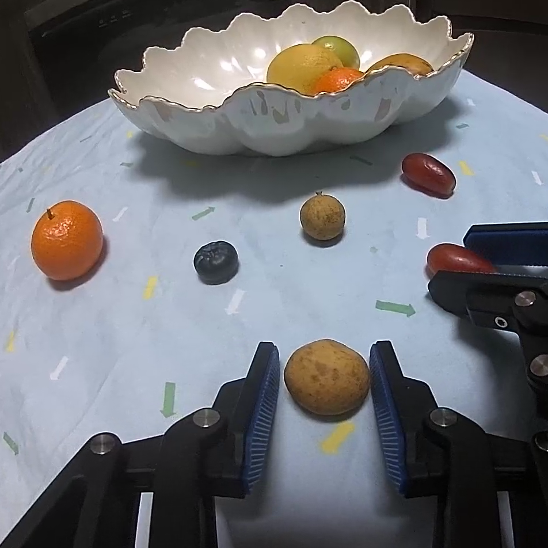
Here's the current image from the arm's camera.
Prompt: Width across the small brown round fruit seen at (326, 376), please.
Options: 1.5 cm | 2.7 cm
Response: 2.7 cm

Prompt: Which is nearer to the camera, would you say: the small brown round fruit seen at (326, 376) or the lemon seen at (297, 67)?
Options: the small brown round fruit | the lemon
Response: the small brown round fruit

